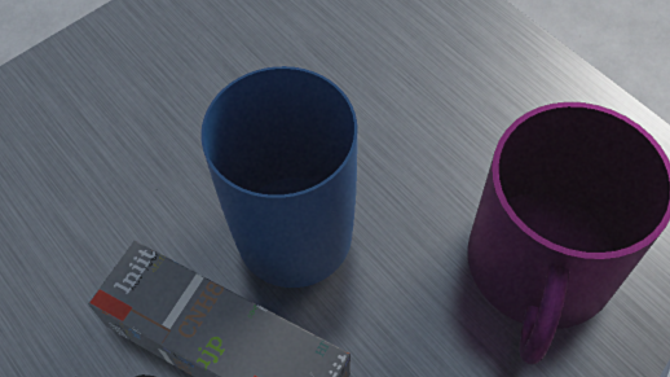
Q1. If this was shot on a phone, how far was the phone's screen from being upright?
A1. 61 degrees.

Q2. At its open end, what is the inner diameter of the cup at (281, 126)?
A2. 7.1 cm.

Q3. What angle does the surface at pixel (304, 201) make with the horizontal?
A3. 90 degrees.

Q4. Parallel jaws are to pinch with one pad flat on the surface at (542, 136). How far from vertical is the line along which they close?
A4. 90 degrees.

